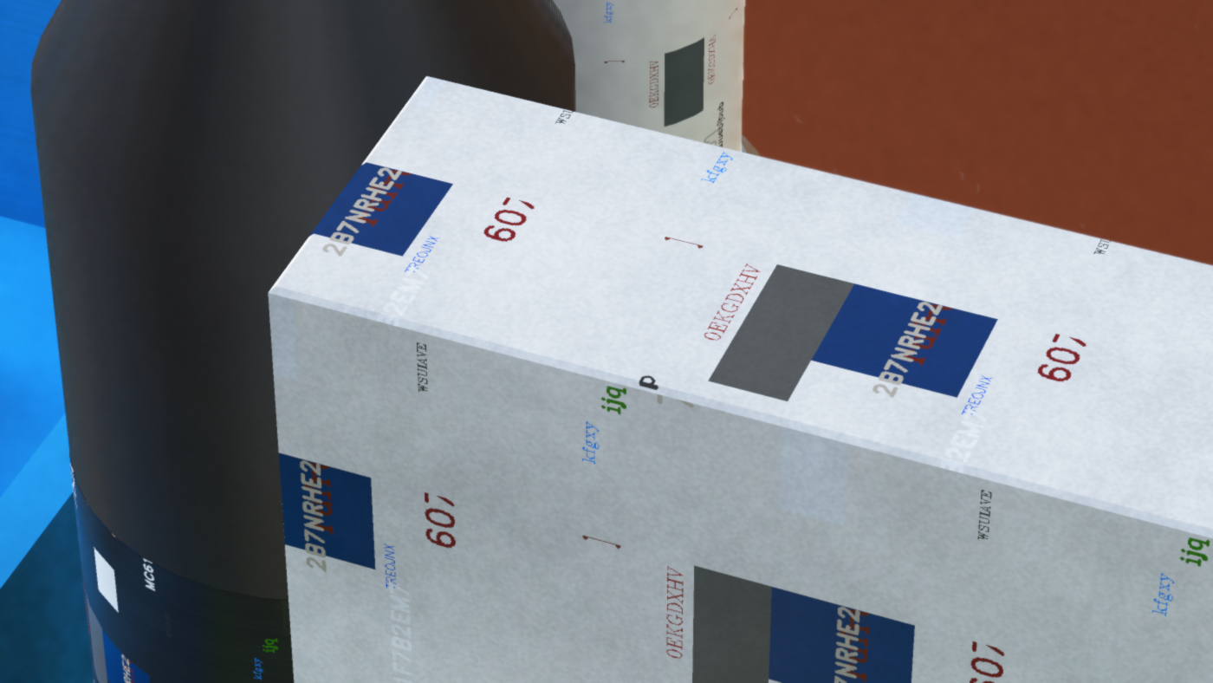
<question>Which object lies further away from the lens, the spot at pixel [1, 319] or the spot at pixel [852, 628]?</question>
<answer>the spot at pixel [1, 319]</answer>
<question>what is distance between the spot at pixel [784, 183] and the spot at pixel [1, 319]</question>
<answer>~43.7 cm</answer>
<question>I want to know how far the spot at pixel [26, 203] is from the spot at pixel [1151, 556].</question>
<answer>~52.4 cm</answer>
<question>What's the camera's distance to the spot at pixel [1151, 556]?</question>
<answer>~55.5 cm</answer>
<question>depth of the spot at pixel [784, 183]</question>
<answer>~60.5 cm</answer>
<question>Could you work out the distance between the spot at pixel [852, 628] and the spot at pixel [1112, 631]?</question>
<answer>~3.8 cm</answer>
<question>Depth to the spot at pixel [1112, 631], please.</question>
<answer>~56.6 cm</answer>
